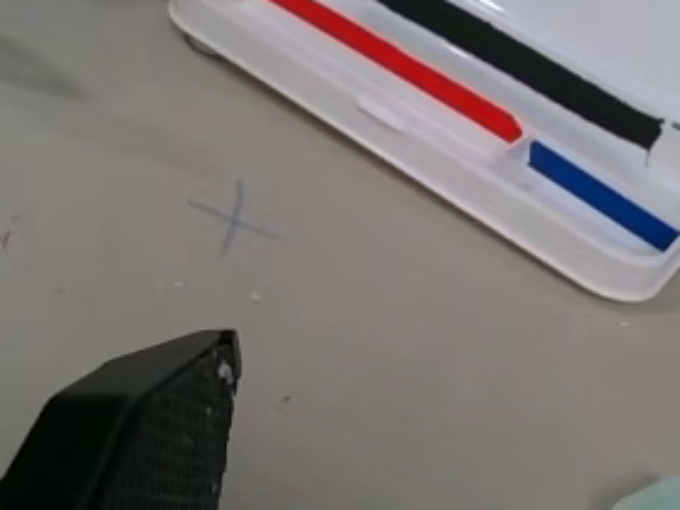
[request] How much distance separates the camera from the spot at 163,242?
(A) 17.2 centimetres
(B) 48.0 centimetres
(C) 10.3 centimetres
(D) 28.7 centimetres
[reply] D
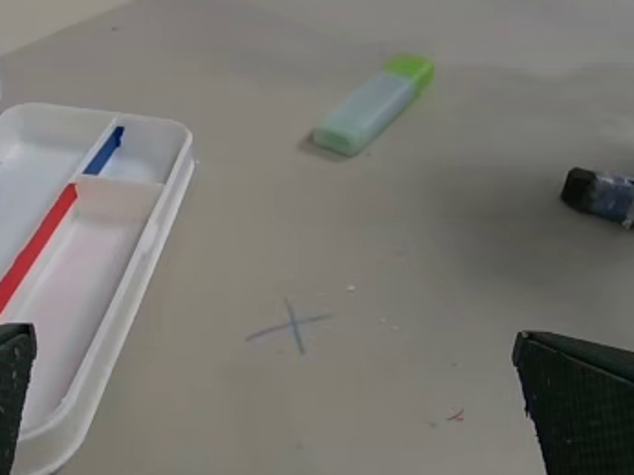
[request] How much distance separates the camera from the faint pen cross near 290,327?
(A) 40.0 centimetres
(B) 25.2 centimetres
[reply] B
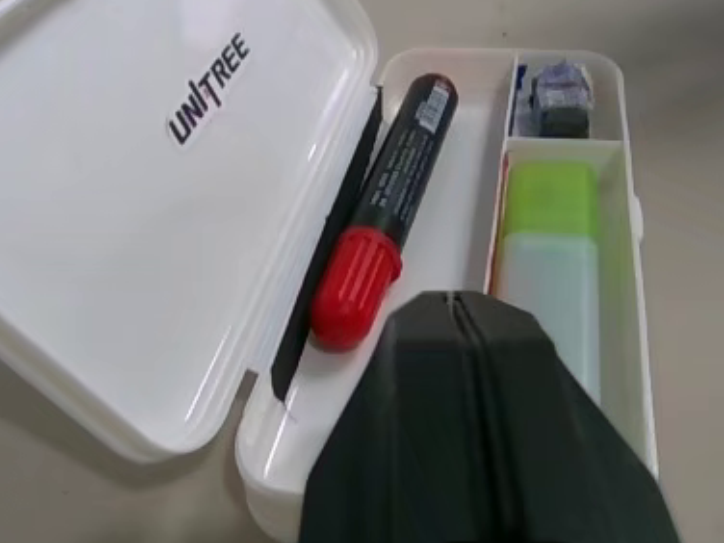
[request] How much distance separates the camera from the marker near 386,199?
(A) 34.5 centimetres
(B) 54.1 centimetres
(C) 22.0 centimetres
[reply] C
